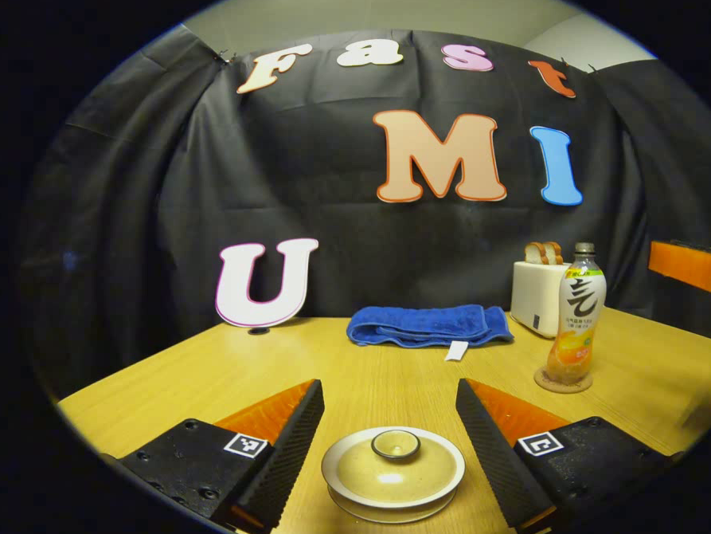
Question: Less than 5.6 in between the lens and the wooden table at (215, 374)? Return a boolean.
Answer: False

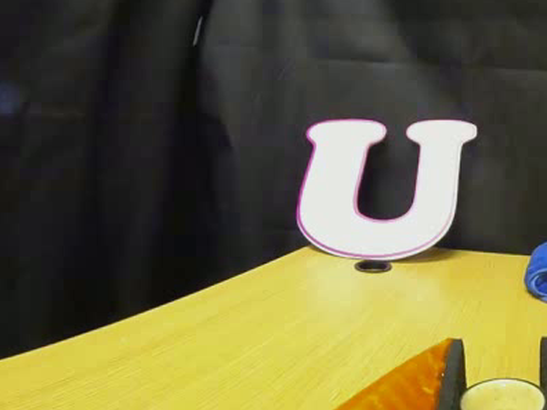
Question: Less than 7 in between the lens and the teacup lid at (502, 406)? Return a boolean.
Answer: True

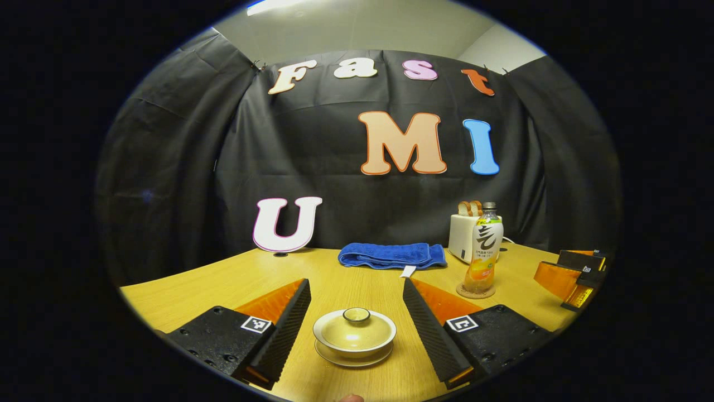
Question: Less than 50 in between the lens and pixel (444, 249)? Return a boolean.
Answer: True

